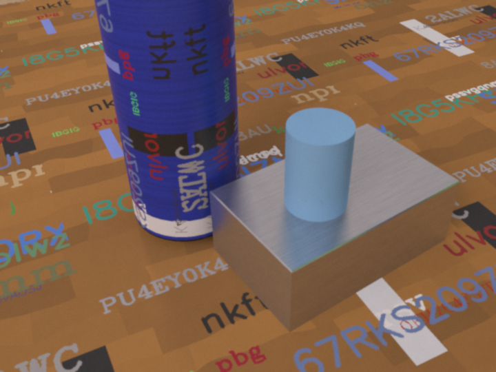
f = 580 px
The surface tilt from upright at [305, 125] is 90°.
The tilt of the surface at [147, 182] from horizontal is 90°.
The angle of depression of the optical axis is 39°.
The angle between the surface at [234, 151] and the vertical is 0°.
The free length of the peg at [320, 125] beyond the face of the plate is 37 millimetres.
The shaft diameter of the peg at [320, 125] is 26 millimetres.
